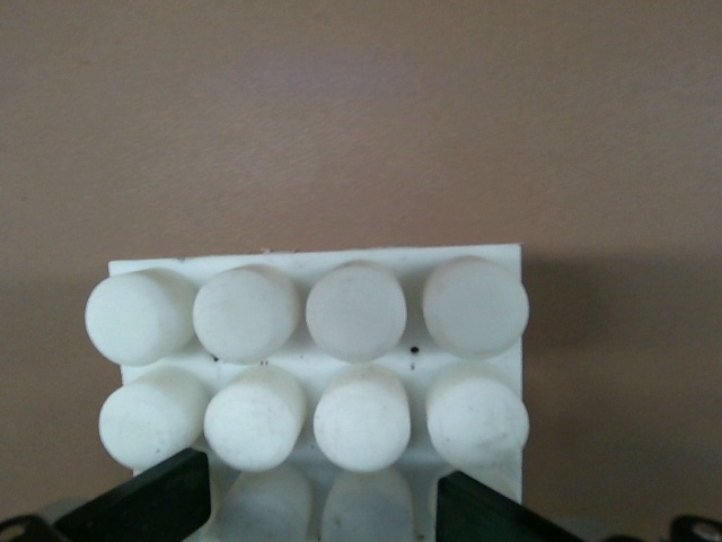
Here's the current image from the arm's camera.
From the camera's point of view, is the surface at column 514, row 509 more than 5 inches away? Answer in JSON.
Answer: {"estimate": false}
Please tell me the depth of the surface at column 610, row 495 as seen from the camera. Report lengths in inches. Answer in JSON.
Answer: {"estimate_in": 5.5}
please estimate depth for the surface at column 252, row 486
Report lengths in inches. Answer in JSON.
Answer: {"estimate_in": 5.0}
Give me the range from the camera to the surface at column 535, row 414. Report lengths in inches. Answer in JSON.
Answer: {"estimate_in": 5.5}
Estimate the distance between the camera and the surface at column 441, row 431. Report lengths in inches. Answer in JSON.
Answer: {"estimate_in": 4.4}
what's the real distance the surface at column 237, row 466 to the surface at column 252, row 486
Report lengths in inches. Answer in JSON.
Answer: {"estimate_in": 0.5}
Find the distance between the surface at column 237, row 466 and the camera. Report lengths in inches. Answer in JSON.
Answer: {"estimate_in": 4.7}
